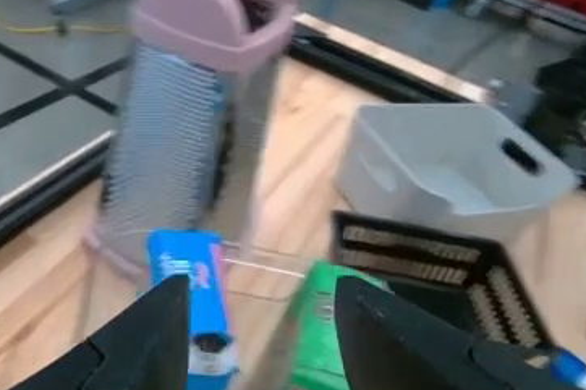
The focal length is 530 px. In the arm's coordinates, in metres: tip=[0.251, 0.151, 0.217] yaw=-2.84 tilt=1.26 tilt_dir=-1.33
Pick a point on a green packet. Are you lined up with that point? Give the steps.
Green packet: pixel (319, 353)
Where the gripper would land if lowered straight down: below the picture
Error right in the picture ≈ 0.053 m
Error up in the picture ≈ 0.066 m
Picture right, in the arm's axes = (cos(yaw), sin(yaw)) = (cos(-2.84), sin(-2.84)) = (-0.955, -0.297)
Picture up, in the arm's axes = (-sin(yaw), cos(yaw)) = (0.297, -0.955)
Move = error right × picture right + error up × picture up = 0.053 × (-0.955, -0.297) + 0.066 × (0.297, -0.955) = (-0.031, -0.079) m
New position = tip + move = (0.251, 0.151) + (-0.031, -0.079) = (0.220, 0.072) m
Distance to move = √((-0.031)² + (-0.079)²) = 0.085 m
Lined up (within 0.02 m)? 0.085 ≥ 0.02, so no
